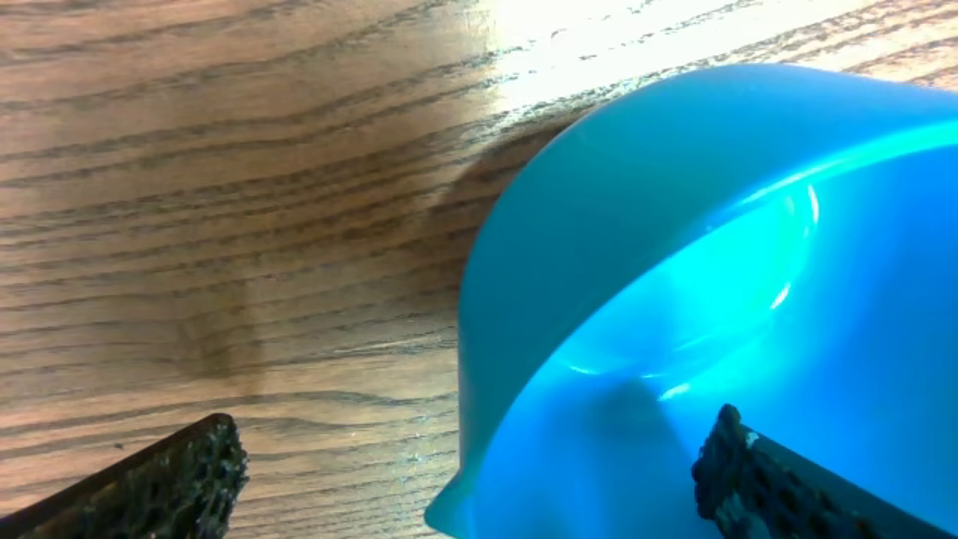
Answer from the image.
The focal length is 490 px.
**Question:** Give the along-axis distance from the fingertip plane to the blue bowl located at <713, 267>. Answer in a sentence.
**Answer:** Counting only the direction the gripper points, the blue bowl located at <713, 267> is ahead of the jaw tips by 2.7 cm.

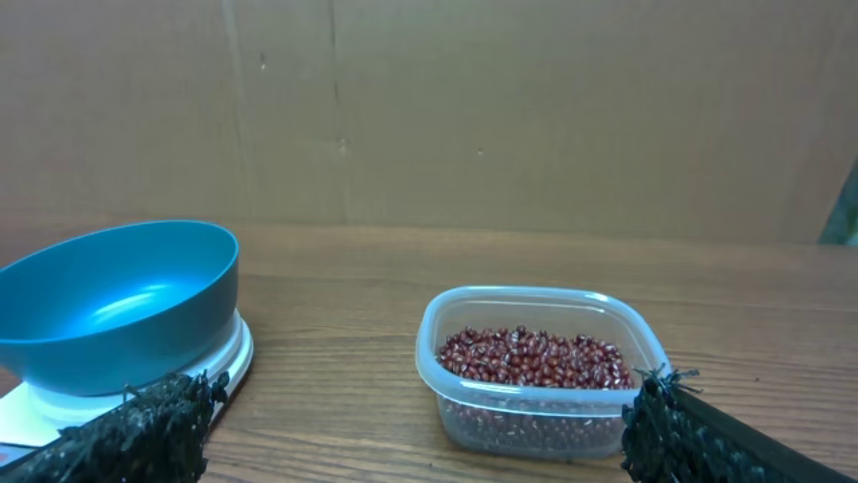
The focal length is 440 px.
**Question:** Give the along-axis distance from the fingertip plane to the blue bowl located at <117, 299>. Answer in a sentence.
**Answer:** Counting only the direction the gripper points, the blue bowl located at <117, 299> is ahead of the jaw tips by 24.6 cm.

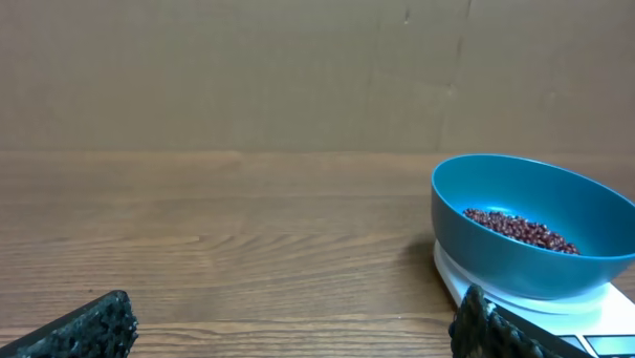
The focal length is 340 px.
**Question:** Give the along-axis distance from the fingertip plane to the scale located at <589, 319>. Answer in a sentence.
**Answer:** Counting only the direction the gripper points, the scale located at <589, 319> is ahead of the jaw tips by 13.6 cm.

